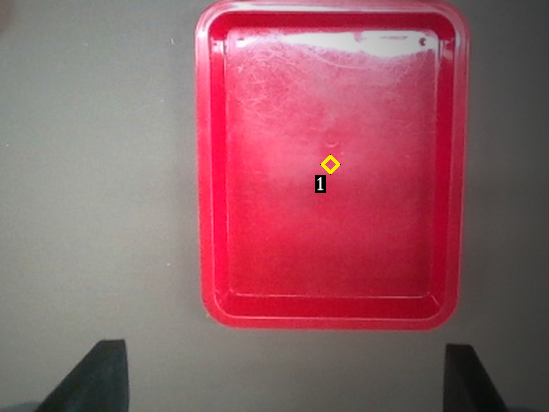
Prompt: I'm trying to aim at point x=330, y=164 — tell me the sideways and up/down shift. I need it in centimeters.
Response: 1.9 centimetres right, then 0.8 centimetres up

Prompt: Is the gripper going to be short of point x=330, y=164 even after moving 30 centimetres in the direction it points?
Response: yes

